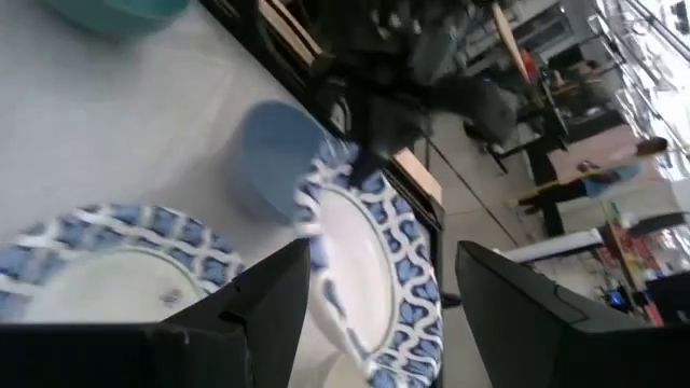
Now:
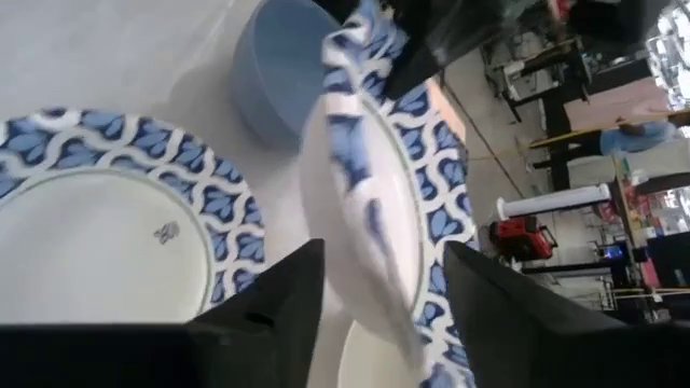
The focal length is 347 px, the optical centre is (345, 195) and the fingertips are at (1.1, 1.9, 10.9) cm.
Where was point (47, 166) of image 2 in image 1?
[87, 249]
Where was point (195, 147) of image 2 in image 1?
[196, 227]
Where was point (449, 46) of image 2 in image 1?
[390, 147]
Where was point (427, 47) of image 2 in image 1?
[373, 153]
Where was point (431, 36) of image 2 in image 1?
[374, 145]
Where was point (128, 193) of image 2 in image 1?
[143, 265]
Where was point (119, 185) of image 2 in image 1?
[137, 260]
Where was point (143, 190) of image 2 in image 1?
[155, 262]
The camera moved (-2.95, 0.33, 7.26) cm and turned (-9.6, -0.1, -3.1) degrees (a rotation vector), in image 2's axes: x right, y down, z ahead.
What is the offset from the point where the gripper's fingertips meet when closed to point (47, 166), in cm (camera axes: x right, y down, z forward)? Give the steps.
Same point in image 1: (87, 249)
Lens distortion: small
With the camera's turn undone = (87, 249) rotated by (9.6, 0.1, 3.1) degrees = (89, 177)
Disparity in x = 89 − 47 = 42 px
Pixels from centre = 89 − 345 = -256 px
Depth = (focal length × move right − pixels from centre × move ahead) / disparity = (347 × (-2.95) − (-256) × 7.26) / 42 = (-1023.65 − (-1858.56)) / 42 = 834.91 / 42 = 19.9 cm
Right of the camera ≈ -17.3 cm
Down from the camera ≈ -1.7 cm
From the fingertips = (right, down, depth) − fingertips = (-17.3, -1.7, 19.9) − (1.1, 1.9, 10.9) = (-18.4, -3.6, 9.0) cm
Between the fingers? no
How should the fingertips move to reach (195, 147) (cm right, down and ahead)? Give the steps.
Same point in image 1: (196, 227)
Lens distortion: small, but the shift is too small to rely on once the turn is undone
Estimated depth ≈ 25.7 cm
Right of the camera = (x − centre x) × depth / focal length = (195 − 345) × 25.7 / 347 = -11.1 cm
Down from the camera = (y − centre y) × depth / focal length = (147 − 195) × 25.7 / 347 = -3.6 cm
From the fingertips = (right, down, depth) − fingertips = (-11.1, -3.6, 25.7) − (1.1, 1.9, 10.9) = (-12.2, -5.5, 14.8) cm
Between the fingers? no
